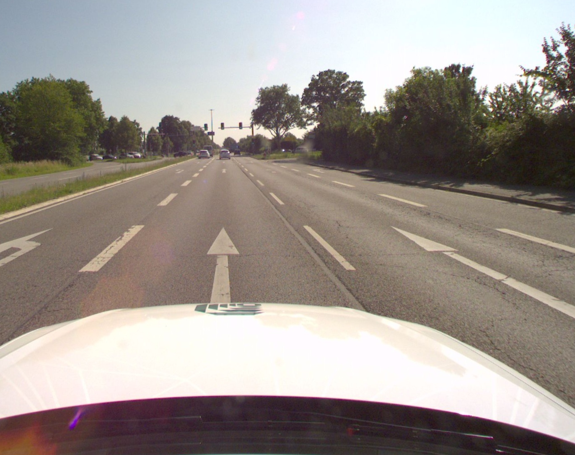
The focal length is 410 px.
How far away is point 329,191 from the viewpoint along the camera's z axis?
49.0ft

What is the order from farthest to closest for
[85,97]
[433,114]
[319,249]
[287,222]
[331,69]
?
1. [85,97]
2. [331,69]
3. [433,114]
4. [287,222]
5. [319,249]

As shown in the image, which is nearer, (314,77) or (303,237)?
(303,237)

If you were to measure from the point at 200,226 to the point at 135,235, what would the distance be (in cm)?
136

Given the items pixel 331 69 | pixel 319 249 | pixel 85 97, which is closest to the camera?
pixel 319 249

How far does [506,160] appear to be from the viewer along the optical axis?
1741 cm

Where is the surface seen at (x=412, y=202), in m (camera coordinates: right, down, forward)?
(3.42, -0.78, 12.29)

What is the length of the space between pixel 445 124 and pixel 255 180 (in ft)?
32.7

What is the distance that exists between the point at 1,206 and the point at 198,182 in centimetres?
938

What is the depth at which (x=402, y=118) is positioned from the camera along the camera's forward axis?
24424mm

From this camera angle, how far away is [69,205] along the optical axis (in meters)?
10.7

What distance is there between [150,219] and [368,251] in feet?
15.7

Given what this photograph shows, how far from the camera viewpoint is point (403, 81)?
2614cm

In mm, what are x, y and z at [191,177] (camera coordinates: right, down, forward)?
(-5357, -2674, 21863)

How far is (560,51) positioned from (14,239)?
17.8m

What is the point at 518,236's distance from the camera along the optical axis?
7991 millimetres

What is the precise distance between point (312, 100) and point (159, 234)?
51.4 m

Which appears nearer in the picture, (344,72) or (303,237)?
(303,237)

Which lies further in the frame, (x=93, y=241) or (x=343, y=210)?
(x=343, y=210)

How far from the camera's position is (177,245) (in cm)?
659

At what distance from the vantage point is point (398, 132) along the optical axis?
90.9ft

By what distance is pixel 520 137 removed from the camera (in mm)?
15998

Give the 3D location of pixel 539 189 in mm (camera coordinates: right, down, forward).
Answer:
(7841, -1327, 14400)
